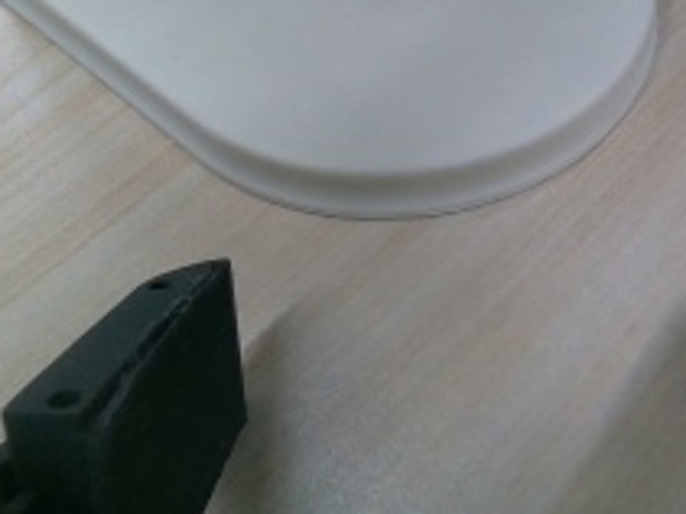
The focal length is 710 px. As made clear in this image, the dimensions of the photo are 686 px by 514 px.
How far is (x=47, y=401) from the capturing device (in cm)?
6.4

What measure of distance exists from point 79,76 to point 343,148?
0.061m

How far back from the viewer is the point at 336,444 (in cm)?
10.6

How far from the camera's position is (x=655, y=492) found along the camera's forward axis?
0.097 m

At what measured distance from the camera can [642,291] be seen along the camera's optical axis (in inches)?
4.35

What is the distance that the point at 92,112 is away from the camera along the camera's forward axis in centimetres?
14.1

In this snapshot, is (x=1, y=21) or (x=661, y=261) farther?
(x=1, y=21)

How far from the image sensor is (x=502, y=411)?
105 mm

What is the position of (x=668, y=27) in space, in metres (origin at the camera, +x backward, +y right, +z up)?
(-0.140, 0.068, 0.048)

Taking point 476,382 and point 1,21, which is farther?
point 1,21

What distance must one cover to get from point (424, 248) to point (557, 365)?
30 mm

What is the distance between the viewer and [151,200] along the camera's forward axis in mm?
130

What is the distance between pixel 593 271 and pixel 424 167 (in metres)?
0.033

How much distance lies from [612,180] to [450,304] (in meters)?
0.038

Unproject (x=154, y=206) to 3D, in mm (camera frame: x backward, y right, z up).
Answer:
(-129, -32, 9)

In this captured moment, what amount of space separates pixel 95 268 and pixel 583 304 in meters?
0.081

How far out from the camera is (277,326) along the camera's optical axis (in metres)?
0.116

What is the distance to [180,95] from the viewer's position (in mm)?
126

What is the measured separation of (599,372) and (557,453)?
0.048 ft

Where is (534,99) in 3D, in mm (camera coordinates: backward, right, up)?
(-120, 34, 27)
